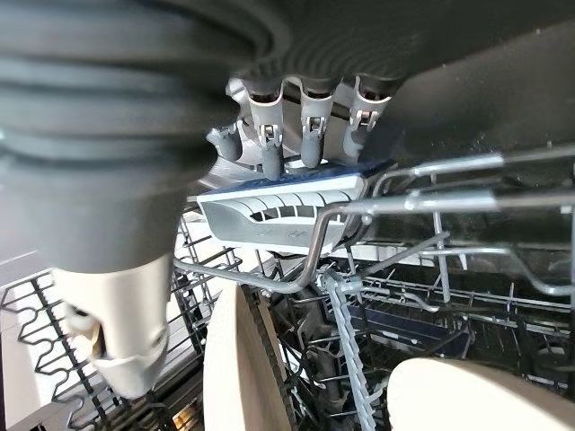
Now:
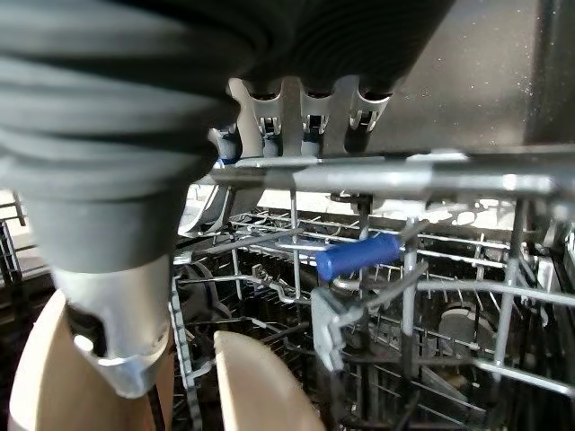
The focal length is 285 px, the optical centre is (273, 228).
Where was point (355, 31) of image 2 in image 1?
on the gripper
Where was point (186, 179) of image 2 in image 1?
on the gripper
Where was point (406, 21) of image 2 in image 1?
on the gripper
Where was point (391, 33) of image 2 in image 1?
on the gripper
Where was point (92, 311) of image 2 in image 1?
on the gripper
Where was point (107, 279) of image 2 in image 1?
on the gripper
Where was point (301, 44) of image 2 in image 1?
on the gripper
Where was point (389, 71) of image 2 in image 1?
on the gripper
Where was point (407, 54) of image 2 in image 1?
on the gripper
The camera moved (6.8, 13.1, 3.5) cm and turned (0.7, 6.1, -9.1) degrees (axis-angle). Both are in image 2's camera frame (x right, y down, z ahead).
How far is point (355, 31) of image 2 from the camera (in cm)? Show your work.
Match in image 1: it moves with the camera, so can't triangulate
Depth ≈ 6.6 cm
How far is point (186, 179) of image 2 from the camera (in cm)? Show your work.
Match in image 1: it moves with the camera, so can't triangulate
Depth ≈ 5.8 cm
